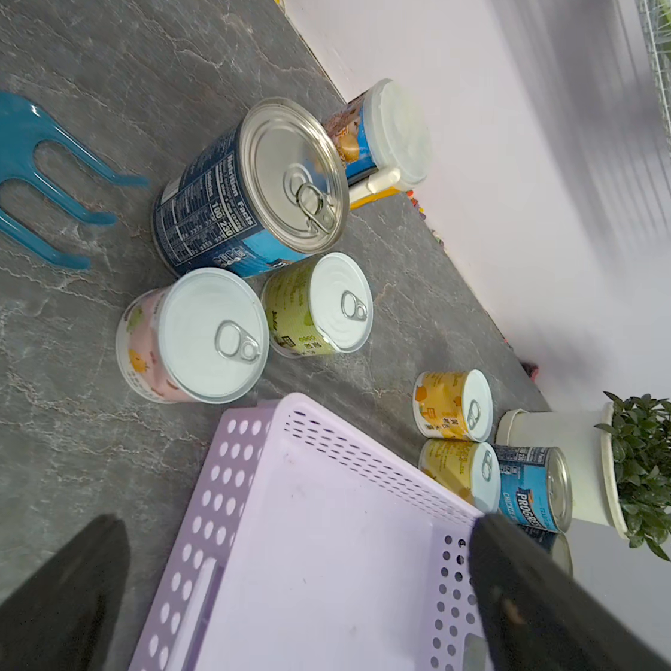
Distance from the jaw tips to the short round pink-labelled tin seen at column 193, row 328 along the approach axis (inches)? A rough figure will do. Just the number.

5

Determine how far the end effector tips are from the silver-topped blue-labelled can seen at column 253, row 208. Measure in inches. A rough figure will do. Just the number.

6

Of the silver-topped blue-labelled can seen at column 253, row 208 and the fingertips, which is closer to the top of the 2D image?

The silver-topped blue-labelled can seen at column 253, row 208.

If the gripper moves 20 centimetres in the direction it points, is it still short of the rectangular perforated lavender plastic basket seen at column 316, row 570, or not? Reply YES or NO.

NO.

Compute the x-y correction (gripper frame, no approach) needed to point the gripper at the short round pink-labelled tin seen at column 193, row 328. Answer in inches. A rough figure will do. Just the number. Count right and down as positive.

[-2, 1]

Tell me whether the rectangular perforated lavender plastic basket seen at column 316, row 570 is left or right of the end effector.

right

